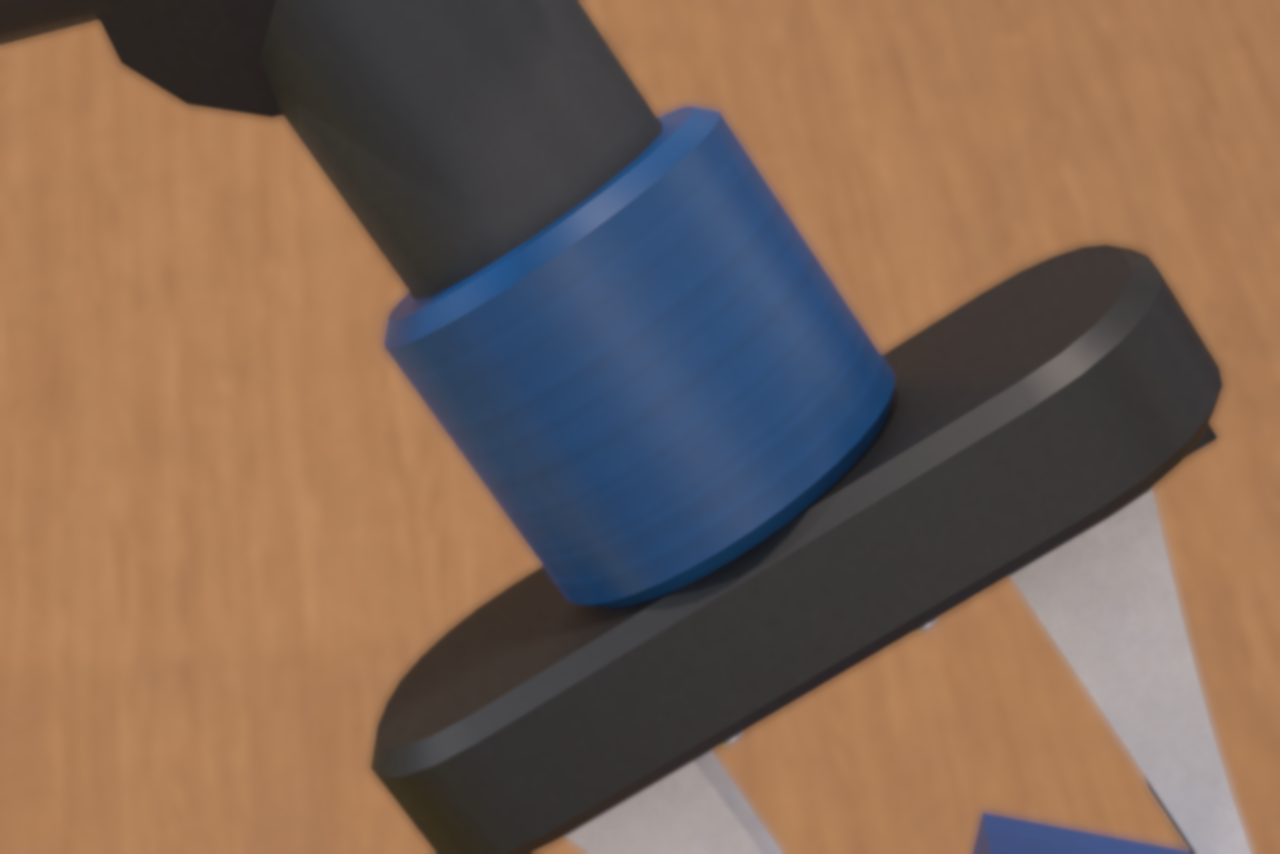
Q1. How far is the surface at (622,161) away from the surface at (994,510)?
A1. About 0.07 meters

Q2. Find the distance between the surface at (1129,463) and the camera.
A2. About 0.29 meters

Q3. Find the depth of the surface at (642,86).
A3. About 1.81 meters

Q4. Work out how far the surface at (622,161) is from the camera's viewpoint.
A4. About 0.30 meters

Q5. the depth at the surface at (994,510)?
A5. About 0.29 meters

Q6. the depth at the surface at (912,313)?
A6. About 1.71 meters

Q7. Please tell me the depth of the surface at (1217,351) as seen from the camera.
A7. About 1.72 meters

